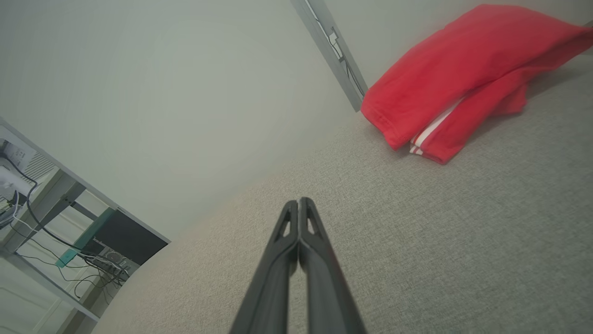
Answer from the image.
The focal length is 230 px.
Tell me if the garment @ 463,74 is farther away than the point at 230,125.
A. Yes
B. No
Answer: B.
